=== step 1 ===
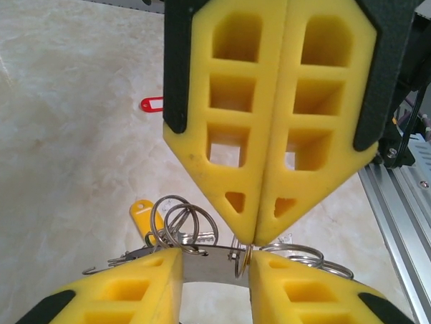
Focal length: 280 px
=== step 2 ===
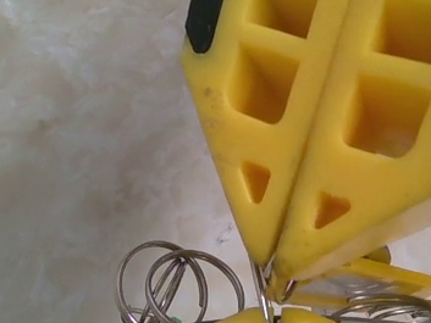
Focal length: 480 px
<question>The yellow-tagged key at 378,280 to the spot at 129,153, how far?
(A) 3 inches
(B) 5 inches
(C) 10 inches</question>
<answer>C</answer>
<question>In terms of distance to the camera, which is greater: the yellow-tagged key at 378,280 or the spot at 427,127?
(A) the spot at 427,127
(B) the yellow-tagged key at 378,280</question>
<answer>B</answer>
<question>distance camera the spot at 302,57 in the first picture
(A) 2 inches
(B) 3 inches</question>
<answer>B</answer>
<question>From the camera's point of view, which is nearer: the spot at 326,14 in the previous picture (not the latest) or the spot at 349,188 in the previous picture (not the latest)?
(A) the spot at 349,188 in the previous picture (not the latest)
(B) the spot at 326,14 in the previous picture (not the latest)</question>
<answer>B</answer>
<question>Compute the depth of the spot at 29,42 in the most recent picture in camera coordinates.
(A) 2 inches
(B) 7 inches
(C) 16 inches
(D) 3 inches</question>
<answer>C</answer>
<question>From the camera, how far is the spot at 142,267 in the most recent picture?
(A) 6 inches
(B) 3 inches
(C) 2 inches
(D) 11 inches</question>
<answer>D</answer>
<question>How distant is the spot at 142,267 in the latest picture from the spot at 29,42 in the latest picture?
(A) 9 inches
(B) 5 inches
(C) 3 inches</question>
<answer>A</answer>
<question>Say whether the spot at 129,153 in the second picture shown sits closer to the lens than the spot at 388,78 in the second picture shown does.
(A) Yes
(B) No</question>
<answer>B</answer>
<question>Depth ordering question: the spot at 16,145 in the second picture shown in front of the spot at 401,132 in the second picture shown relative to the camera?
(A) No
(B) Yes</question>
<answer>A</answer>
